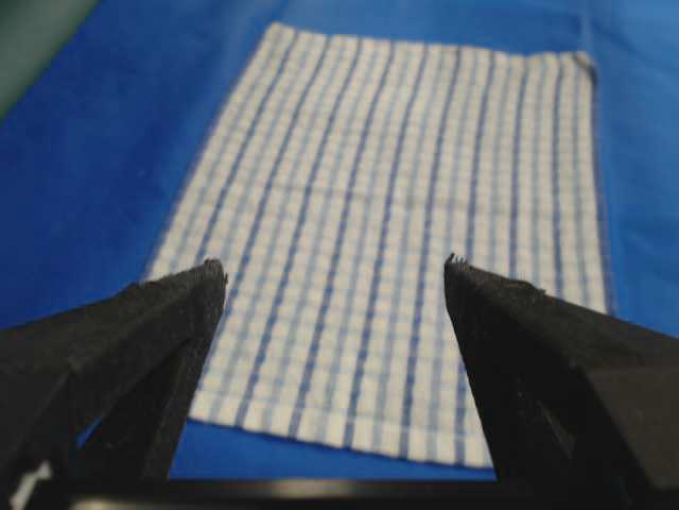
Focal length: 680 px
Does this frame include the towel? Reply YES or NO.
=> YES
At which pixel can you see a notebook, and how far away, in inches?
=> notebook not found
